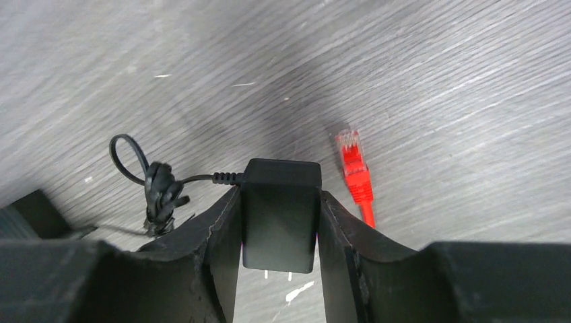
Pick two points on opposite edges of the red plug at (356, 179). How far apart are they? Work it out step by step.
Actual size ≈ 1.3 cm
Edges: (346, 182), (370, 176)
Size in pixels = √((370 − 346)² + (182 − 176)²) = 25 px
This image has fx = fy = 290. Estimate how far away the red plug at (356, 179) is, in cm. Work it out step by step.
Depth = focal length × actual size / size in pixels = 290 × 1.3 / 25 = 15.1 cm
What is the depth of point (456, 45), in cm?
13.8
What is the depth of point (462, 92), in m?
0.14
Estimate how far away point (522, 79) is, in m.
0.14
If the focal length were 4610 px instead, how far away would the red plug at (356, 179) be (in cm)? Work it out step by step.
Depth = focal length × actual size / size in pixels = 4610 × 1.3 / 25 = 239.7 cm
